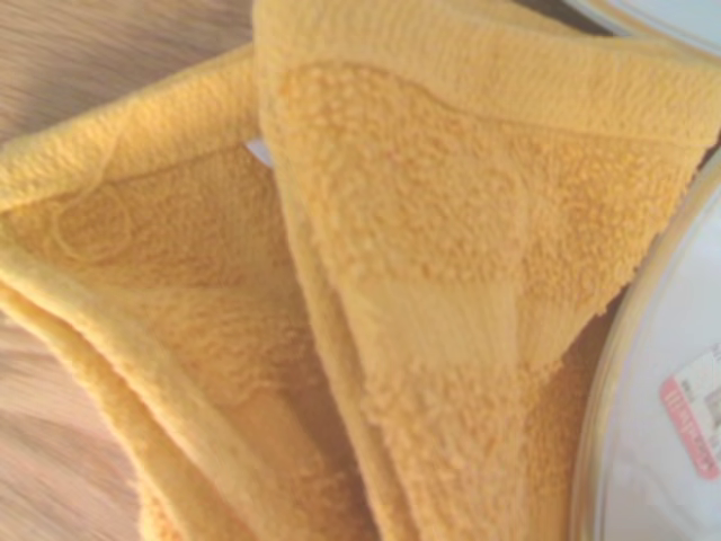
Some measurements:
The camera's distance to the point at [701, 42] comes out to 161 millimetres.
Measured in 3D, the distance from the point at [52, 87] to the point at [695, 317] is 161 millimetres.
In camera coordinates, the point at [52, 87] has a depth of 169 millimetres.
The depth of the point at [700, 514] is 150 millimetres.
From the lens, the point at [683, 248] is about 150 millimetres away.
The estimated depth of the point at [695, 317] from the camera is 150 millimetres.
